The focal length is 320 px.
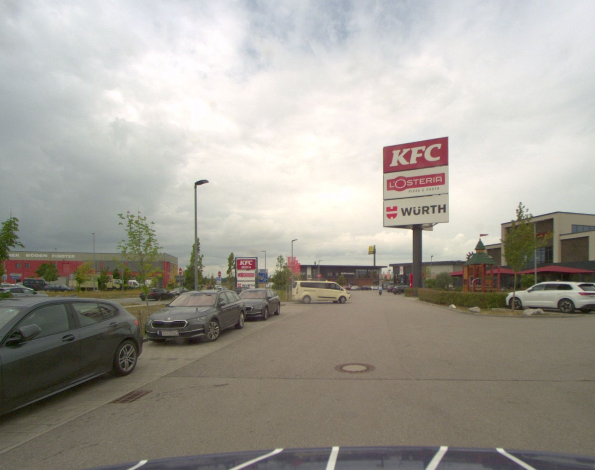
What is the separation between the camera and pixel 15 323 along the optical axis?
435cm

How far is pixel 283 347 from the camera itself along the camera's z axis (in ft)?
28.1

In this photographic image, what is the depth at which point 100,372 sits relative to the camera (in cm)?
525

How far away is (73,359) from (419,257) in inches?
1579

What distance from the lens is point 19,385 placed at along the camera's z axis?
13.0ft

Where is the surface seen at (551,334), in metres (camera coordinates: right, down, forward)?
(8.24, 3.15, 9.09)

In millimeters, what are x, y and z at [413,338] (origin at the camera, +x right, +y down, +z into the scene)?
(3572, 3148, 9130)

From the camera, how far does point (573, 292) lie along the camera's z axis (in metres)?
14.7

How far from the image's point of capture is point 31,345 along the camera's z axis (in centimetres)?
414

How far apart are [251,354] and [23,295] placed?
2699cm

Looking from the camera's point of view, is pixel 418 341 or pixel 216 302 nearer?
pixel 418 341

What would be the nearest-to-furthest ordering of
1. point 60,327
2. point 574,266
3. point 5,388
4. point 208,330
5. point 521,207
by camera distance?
point 5,388 < point 60,327 < point 208,330 < point 521,207 < point 574,266

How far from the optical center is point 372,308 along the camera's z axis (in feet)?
67.4

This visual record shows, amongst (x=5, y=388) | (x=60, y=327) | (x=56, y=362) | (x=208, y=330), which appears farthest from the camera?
(x=208, y=330)

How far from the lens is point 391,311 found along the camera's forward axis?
736 inches

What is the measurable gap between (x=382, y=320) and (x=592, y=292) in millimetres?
10918

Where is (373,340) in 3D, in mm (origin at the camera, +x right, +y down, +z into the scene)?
(2330, 3164, 9082)

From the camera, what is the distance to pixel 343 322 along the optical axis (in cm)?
1372

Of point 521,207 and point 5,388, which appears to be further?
point 521,207

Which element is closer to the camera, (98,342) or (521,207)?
(98,342)

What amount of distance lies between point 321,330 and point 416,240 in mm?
32447

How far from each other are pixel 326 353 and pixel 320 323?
20.5ft

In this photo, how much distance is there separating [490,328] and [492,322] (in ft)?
7.62
